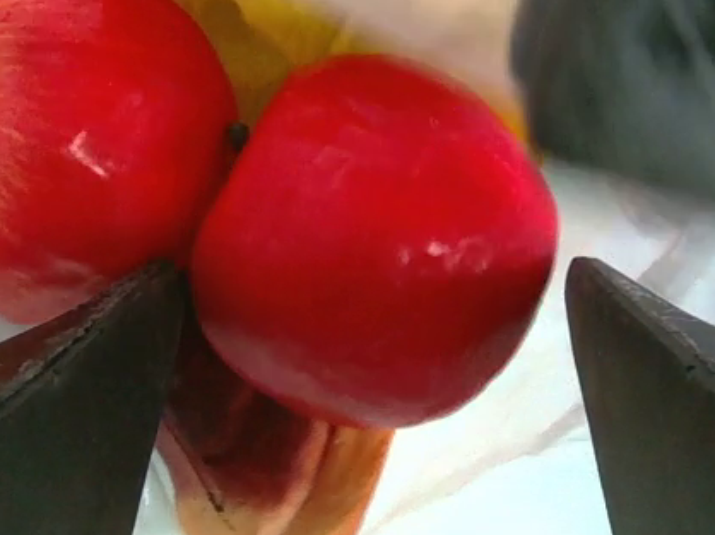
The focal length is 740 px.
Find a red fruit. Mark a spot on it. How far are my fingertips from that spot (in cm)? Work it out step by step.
Where the fingertips would meet: at (372, 277), depth ≈ 14.9 cm
Red fruit: at (377, 243), depth ≈ 12.5 cm
Forward = object depth − fingertip depth = 12.5 − 14.9 = -2.4 cm
Right of the fingertips ≈ 0.1 cm
Down from the fingertips ≈ -0.9 cm
Straight-line distance = √(forward² + right² + down²) = √((-2.4)² + 0.1² + (-0.9)²) = 2.6 cm
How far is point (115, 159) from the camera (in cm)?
13.0
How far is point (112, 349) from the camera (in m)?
0.111
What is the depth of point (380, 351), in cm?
12.7
